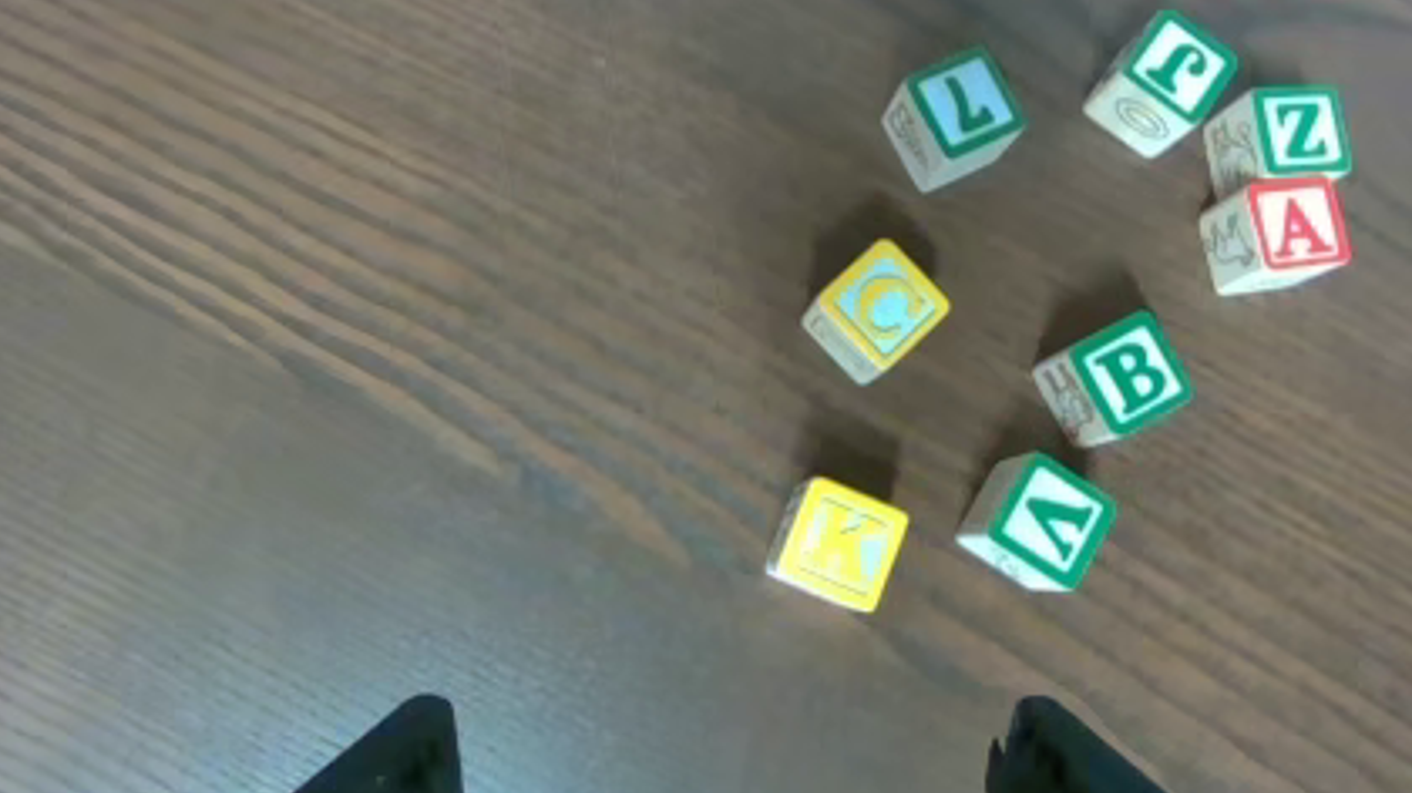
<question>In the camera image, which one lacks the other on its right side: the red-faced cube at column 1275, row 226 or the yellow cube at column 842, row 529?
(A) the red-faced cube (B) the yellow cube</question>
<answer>(A) the red-faced cube</answer>
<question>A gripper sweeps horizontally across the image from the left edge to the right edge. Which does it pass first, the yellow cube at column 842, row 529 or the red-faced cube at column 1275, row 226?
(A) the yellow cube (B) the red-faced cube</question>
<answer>(A) the yellow cube</answer>
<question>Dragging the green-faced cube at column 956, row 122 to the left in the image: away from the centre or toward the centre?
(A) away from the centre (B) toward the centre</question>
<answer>(B) toward the centre</answer>
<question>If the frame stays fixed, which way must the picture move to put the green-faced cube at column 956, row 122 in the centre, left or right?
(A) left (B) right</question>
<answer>(A) left</answer>
